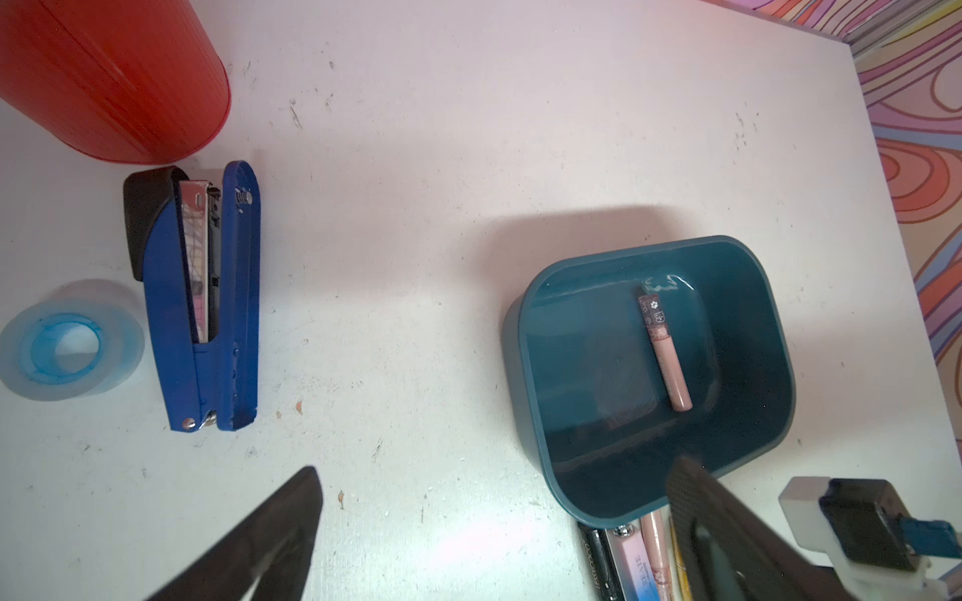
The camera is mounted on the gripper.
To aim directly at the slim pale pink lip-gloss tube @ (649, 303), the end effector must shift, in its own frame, down.
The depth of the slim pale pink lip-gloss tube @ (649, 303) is 31.6 cm.
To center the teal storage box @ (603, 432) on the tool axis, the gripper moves 10.4 cm to the right and 14.1 cm down.
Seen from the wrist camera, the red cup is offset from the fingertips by 17.6 cm to the left.
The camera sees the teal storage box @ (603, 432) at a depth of 28.9 cm.
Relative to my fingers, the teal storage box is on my right.
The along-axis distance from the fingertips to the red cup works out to 12.5 cm.
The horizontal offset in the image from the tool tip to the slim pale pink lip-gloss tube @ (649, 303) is 15.8 cm to the right.
